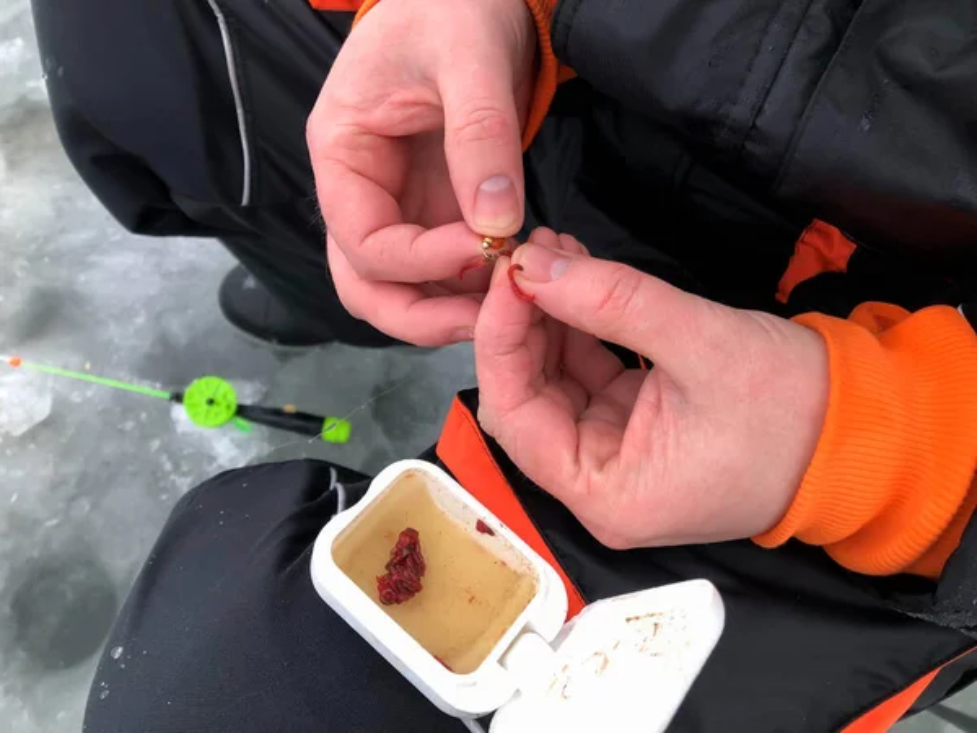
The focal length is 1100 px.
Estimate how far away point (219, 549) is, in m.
0.371
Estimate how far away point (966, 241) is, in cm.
32.1
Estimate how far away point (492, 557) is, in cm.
32.7
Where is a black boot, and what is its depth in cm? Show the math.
Location: (266, 315)
Endpoints: (220, 285), (321, 344)
Size in the image = sqrt((321 - 220)^2 + (344 - 285)^2) = 117 px
Physical size: about 6.0 cm
Depth = focal length * physical size / size in the image = 1100 * 6.0 / 117 = 56.4 cm
